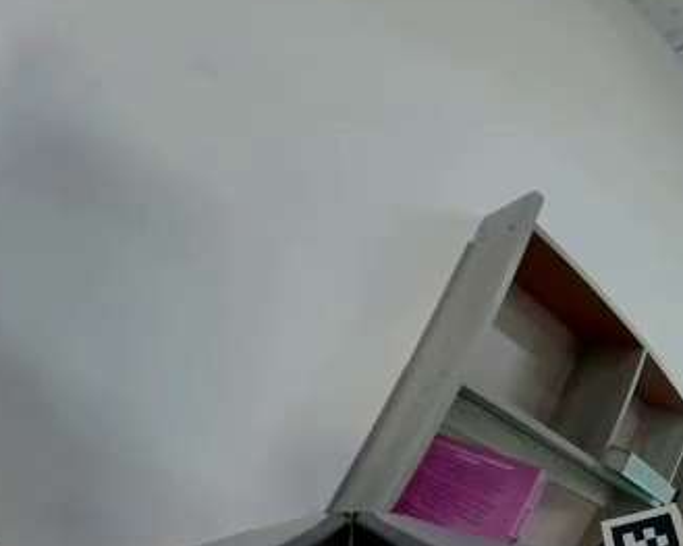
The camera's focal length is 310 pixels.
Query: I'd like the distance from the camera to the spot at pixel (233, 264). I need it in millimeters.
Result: 425 mm
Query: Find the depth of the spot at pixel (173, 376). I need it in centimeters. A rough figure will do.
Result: 38 cm
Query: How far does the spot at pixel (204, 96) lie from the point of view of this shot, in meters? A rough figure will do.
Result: 0.46 m
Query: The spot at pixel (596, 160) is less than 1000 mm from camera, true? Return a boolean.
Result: true
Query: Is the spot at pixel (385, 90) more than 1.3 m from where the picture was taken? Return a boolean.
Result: false
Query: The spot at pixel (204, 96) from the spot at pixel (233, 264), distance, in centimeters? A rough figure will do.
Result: 28 cm
